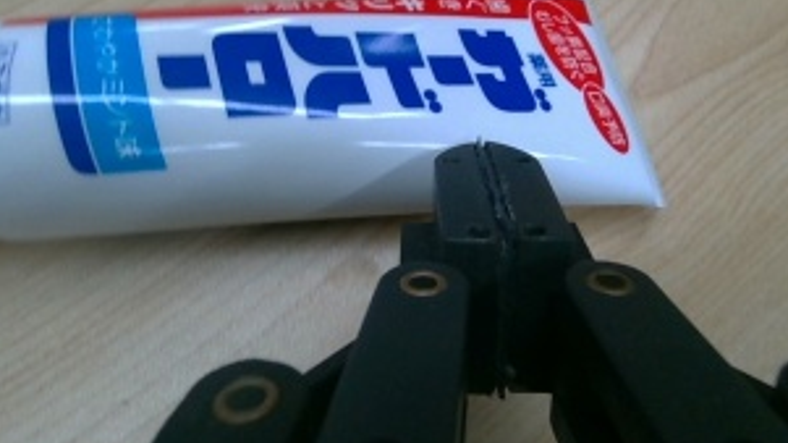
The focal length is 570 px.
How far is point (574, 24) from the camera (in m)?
0.114
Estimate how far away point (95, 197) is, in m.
0.099
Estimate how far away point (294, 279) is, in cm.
11.8
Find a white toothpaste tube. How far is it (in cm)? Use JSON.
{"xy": [111, 124], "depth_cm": 9.6}
